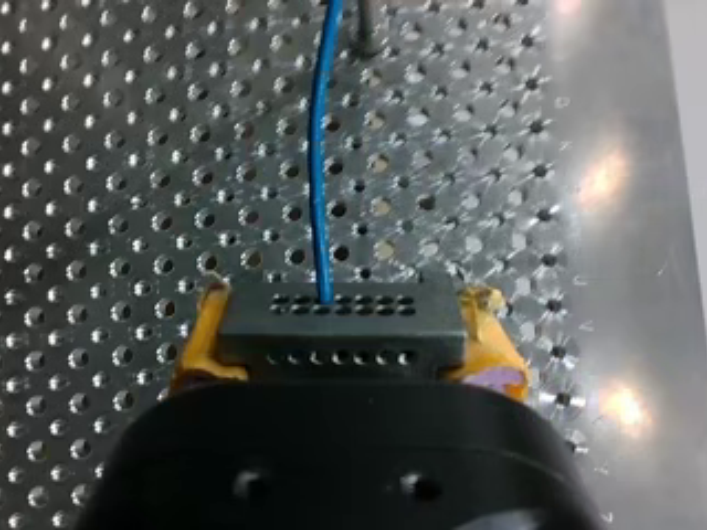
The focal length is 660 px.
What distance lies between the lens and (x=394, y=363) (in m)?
0.113

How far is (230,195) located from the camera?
30.4cm

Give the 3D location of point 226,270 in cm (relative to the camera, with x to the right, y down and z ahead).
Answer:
(-5.7, 0.2, 29.6)

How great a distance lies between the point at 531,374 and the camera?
29.0cm

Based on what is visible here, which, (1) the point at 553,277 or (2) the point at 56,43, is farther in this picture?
(2) the point at 56,43

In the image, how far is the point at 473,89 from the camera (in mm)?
303

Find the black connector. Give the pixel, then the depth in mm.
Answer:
(336, 321), 114 mm

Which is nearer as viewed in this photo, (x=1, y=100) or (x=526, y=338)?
(x=526, y=338)

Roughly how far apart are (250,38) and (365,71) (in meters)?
0.056

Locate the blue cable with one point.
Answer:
(319, 166)

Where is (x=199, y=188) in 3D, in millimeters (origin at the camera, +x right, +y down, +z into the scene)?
(-70, -35, 301)

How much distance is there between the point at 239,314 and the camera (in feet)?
0.380

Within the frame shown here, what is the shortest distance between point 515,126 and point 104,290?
7.85 inches

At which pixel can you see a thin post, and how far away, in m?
[363, 27], 0.293 m

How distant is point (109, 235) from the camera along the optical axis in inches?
11.85

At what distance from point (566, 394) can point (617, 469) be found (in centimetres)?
3.6

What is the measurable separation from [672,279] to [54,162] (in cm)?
28.2

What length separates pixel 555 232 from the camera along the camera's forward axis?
0.292m

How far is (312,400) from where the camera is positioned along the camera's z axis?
0.083 m

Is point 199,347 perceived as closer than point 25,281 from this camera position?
Yes

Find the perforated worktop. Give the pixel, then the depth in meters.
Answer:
(38, 166), 0.306 meters
